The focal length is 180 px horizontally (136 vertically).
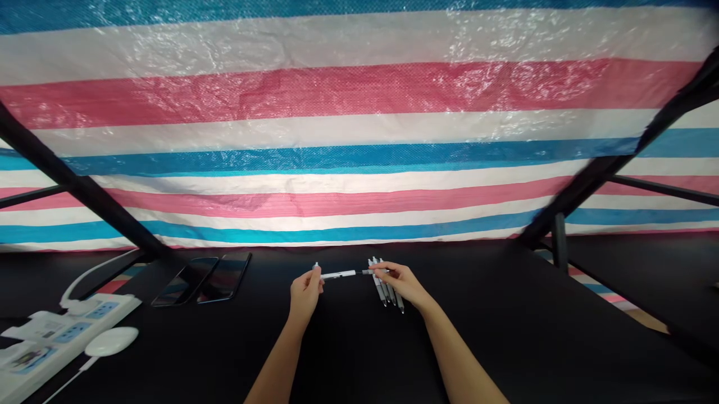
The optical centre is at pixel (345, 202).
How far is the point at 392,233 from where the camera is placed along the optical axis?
47.2 cm

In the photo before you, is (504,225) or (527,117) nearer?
(527,117)

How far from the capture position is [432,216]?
0.435 metres

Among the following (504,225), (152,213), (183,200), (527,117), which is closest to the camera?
(527,117)

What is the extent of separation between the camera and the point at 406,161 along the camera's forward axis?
320mm

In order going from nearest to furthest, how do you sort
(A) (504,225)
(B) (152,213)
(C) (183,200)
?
1. (C) (183,200)
2. (B) (152,213)
3. (A) (504,225)

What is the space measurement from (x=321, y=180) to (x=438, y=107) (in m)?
0.246

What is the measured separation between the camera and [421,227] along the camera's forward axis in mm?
458

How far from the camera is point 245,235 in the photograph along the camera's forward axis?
469 mm

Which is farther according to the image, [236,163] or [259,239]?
[259,239]

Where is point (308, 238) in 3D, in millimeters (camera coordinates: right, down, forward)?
(-98, 128, 474)

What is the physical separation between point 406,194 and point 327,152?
0.656ft

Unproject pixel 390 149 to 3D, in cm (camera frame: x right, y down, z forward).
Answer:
(7.7, -12.0, 30.2)

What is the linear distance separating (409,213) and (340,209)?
0.165 m

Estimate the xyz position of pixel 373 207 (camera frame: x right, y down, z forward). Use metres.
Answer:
(0.064, 0.016, 0.399)

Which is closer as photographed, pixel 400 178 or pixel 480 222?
pixel 400 178

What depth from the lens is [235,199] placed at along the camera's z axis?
38.9cm

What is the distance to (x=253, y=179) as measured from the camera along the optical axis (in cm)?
36.5

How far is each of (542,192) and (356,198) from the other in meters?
0.487

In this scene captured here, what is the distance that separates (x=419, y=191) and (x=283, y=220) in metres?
0.314

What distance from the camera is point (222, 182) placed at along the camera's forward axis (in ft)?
1.226

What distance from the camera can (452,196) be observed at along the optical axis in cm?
40.1

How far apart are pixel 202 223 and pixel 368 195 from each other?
41.8cm
